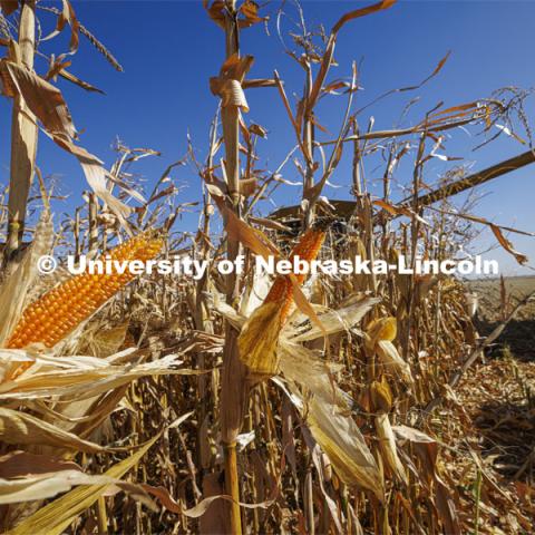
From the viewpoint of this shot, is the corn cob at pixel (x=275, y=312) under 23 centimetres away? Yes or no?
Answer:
No.
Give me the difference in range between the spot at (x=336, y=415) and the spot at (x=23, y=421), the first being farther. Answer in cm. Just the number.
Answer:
9.5
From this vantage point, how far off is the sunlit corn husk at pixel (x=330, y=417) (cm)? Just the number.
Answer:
53.3
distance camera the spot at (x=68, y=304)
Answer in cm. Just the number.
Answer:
54.2
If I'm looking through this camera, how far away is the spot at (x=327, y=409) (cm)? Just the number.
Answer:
53.6
